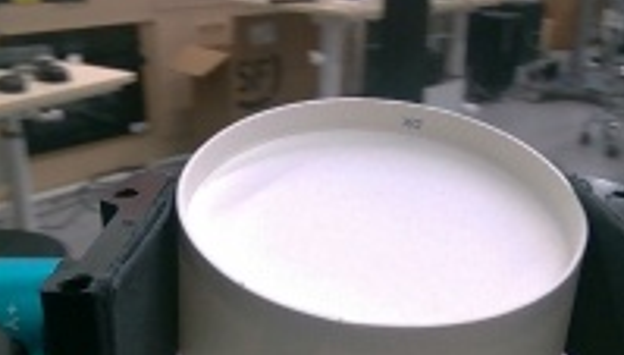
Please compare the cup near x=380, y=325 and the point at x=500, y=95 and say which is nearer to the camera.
The cup near x=380, y=325.
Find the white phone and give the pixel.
Not in this picture.
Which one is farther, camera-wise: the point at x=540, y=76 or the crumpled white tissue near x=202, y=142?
Crumpled white tissue not found.
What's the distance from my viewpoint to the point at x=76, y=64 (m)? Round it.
1.8 m.
